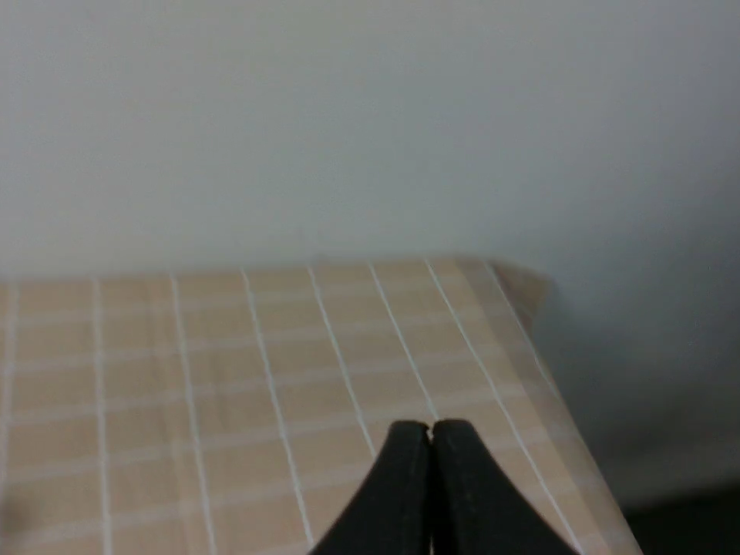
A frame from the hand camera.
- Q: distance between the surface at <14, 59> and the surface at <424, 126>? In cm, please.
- 23.6 cm
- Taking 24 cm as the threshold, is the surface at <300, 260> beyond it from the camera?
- yes
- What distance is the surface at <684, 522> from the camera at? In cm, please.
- 107.1 cm
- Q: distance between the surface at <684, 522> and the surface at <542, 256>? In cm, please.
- 71.4 cm
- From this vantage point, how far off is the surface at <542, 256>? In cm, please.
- 59.3 cm
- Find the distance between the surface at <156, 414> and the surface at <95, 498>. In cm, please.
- 6.0 cm
